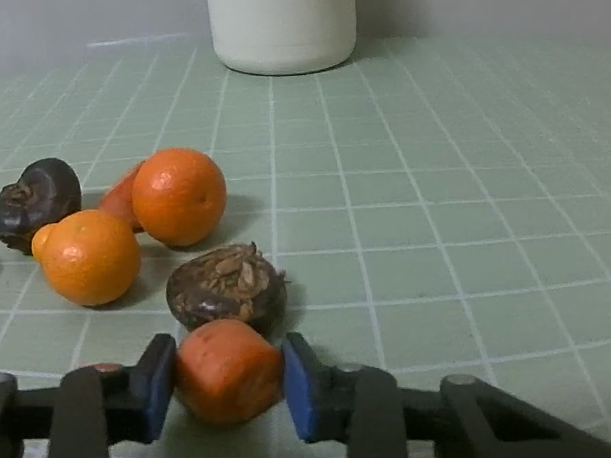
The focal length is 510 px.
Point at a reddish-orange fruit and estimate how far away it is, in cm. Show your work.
Pixel: (178, 196)
Edges: (179, 148), (179, 246)
Size in pixels = 246 - 148 = 98 px
True size ~ 4.3 cm
Depth = focal length * true size / size in pixels = 510 * 4.3 / 98 = 22.4 cm
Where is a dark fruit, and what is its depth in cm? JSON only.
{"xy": [44, 196], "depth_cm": 23.7}
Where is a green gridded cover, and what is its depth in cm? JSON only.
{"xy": [571, 227], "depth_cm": 21.1}
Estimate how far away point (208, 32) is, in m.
0.53
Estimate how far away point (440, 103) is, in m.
0.34
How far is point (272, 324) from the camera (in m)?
0.18
